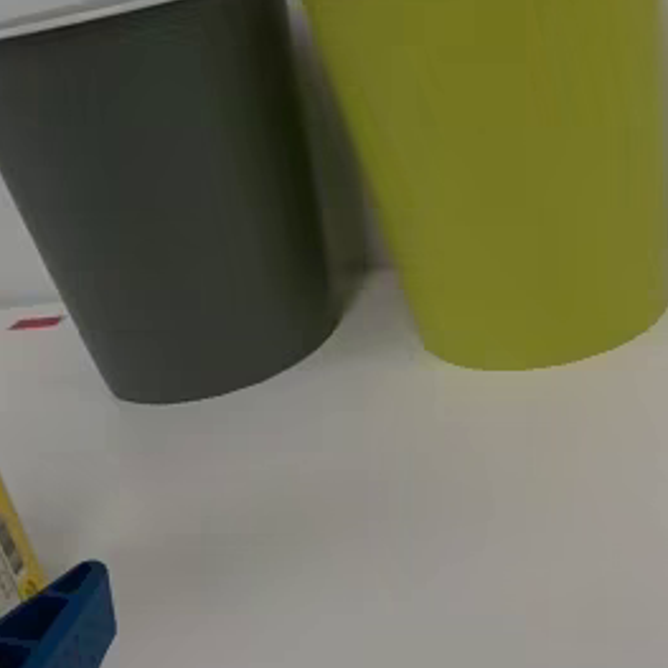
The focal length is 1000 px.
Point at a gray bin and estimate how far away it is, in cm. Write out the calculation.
Location: (168, 179)
Opposite edges: (28, 226), (310, 163)
Size in pixels = √((310 − 28)² + (226 − 163)²) = 289 px
Actual size ≈ 16.6 cm
Depth = focal length × actual size ÷ size in pixels = 1000 × 16.6 ÷ 289 = 57.4 cm
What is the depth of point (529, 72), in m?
0.49
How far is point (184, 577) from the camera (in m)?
0.44
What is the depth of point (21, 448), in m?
0.59
